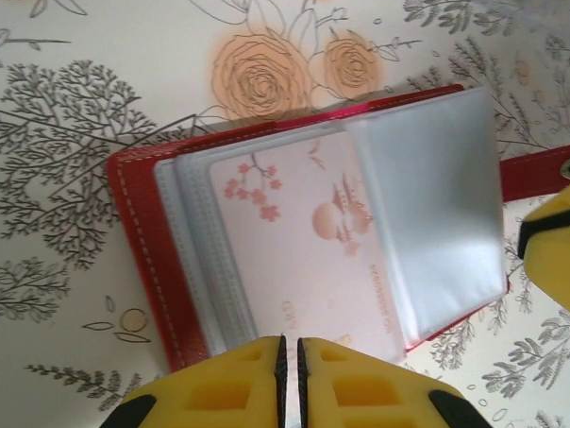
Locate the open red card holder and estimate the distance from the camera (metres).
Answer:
(136, 229), 0.106 metres

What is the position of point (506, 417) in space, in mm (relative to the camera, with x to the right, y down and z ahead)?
(112, 103, 183)

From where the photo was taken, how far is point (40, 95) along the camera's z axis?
0.339 feet

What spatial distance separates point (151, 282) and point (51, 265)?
1.08 inches

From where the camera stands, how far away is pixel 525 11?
0.210 m

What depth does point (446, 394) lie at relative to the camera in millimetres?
62

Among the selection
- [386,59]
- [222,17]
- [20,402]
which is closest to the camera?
[20,402]

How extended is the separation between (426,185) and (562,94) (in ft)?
0.491

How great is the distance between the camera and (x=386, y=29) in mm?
162

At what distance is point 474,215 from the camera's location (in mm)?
156

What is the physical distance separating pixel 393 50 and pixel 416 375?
0.143 metres

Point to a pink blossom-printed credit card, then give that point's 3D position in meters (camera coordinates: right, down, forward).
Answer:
[301,248], at (0.006, 0.011, 0.123)

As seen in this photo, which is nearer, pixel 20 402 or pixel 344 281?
pixel 20 402

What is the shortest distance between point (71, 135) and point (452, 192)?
0.140 m

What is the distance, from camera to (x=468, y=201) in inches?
6.10

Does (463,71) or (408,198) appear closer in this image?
(408,198)

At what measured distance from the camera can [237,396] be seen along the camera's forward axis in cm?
7.1

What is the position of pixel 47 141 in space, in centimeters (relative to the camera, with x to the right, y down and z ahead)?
(-6.7, -2.1, 10.3)

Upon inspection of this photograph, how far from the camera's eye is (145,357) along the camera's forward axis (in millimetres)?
111
